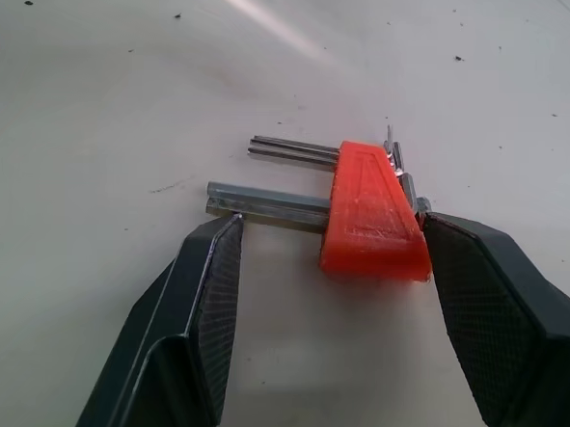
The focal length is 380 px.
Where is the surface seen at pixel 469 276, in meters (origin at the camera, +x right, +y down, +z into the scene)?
(0.037, 0.013, 0.077)

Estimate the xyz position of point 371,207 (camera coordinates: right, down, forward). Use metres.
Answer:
(0.023, -0.002, 0.103)

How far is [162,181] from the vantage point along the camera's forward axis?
0.373 ft

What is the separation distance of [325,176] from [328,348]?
5.5 centimetres

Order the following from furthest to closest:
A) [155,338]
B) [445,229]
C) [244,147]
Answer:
[244,147] > [445,229] > [155,338]

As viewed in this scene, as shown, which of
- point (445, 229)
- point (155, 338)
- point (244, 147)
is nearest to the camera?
point (155, 338)

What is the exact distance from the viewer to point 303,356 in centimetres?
9.5

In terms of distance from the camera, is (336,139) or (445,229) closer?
(445,229)

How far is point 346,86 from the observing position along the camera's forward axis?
0.15 meters

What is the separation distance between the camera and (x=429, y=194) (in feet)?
0.41

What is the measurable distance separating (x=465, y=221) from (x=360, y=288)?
3.5cm

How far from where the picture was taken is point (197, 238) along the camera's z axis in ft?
0.26

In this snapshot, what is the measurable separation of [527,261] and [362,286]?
0.05 metres

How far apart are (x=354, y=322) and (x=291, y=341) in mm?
19

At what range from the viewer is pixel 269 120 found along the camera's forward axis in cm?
13.4

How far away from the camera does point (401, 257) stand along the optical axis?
0.314 feet

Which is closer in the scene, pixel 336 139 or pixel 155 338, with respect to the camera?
pixel 155 338

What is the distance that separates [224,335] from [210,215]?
0.04 metres

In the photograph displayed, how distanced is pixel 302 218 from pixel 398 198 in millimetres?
28

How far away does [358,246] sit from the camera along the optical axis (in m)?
0.10

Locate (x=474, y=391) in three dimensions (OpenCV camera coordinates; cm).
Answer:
(3.7, 3.5, 7.4)

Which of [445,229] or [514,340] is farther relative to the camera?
[445,229]

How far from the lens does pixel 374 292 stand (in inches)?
4.31
